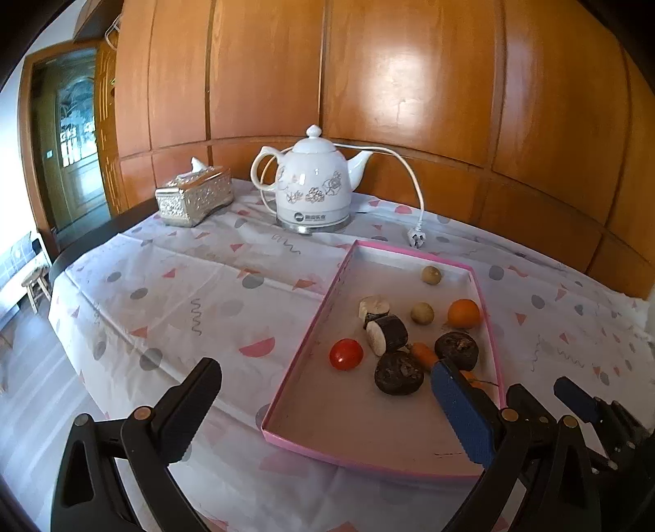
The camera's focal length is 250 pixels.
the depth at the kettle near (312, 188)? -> The kettle near (312, 188) lies at roughly 41.2 centimetres from the camera.
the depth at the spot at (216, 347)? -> The spot at (216, 347) lies at roughly 24.0 centimetres from the camera.
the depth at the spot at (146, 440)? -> The spot at (146, 440) lies at roughly 4.8 centimetres from the camera.
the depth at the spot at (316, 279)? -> The spot at (316, 279) lies at roughly 34.2 centimetres from the camera.
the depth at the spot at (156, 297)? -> The spot at (156, 297) lies at roughly 29.8 centimetres from the camera.
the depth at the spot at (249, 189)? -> The spot at (249, 189) lies at roughly 65.0 centimetres from the camera.
